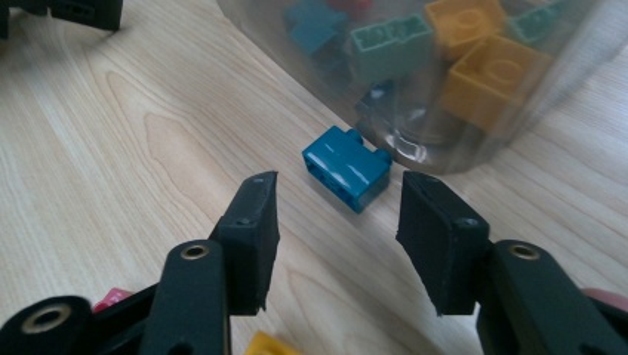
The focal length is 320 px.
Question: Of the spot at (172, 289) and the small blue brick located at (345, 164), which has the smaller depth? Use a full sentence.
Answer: Checking the spot at (172, 289) against the small blue brick located at (345, 164), the one with less depth is the spot at (172, 289).

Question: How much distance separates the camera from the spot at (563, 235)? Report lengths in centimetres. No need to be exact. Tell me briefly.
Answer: The spot at (563, 235) sits 11 cm from the camera.

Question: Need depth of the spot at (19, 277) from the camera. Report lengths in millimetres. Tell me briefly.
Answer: The spot at (19, 277) is at a depth of 145 mm.

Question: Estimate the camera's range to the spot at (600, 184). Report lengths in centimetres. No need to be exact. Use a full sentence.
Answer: The camera sees the spot at (600, 184) at a depth of 12 cm.

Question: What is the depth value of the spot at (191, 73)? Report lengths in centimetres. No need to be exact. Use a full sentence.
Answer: Measured from the camera, the spot at (191, 73) is 20 cm away.

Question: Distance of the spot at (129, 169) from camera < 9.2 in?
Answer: yes

